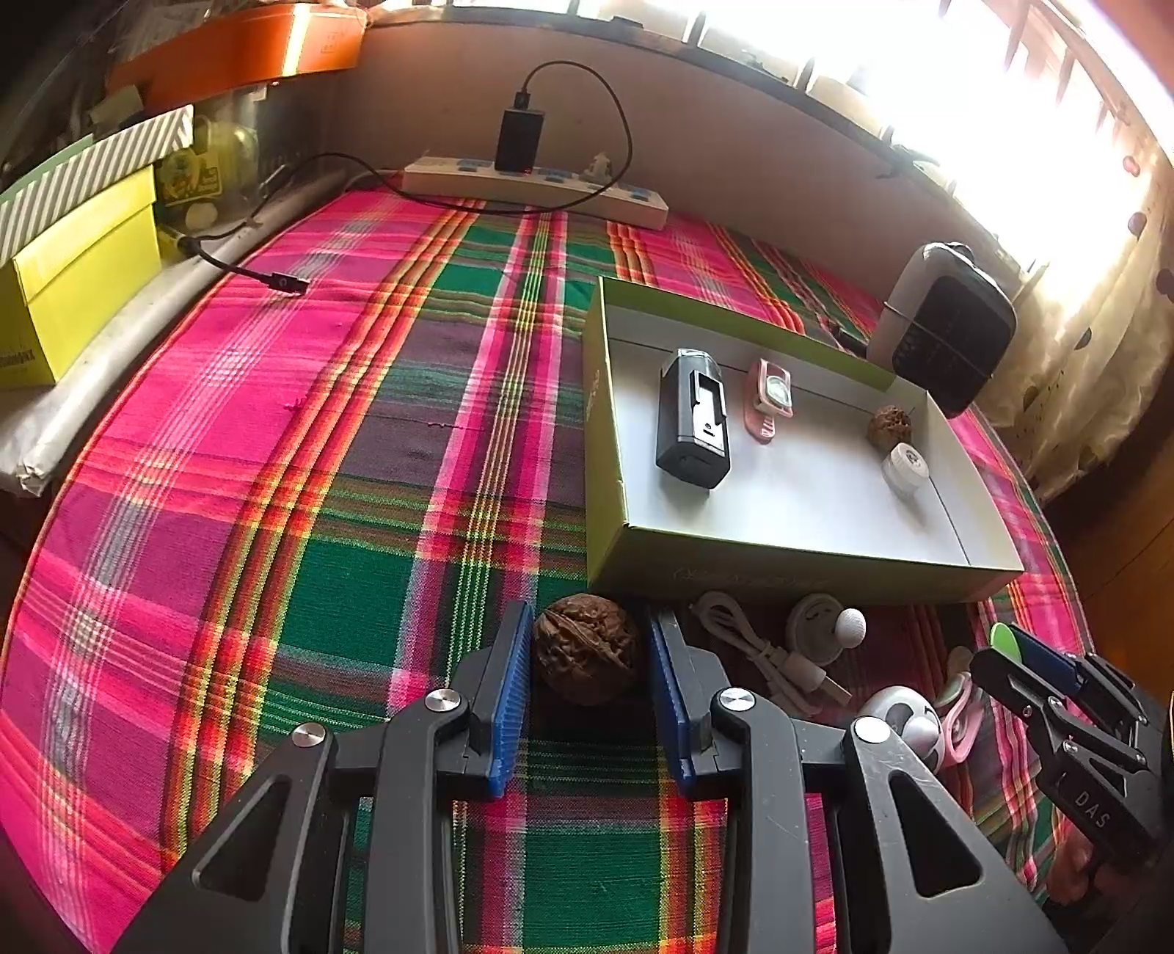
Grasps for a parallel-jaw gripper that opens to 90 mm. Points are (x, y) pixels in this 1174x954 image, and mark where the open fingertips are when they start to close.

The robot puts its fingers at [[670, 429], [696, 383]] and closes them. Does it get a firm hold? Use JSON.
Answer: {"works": false, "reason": "finger_hits_object"}

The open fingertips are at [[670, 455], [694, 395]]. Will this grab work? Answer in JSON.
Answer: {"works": false, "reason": "too_narrow"}

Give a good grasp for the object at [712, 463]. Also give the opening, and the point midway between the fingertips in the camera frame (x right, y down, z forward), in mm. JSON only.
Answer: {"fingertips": [[632, 406], [732, 437]], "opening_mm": 47, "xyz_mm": [42, -33, 191]}

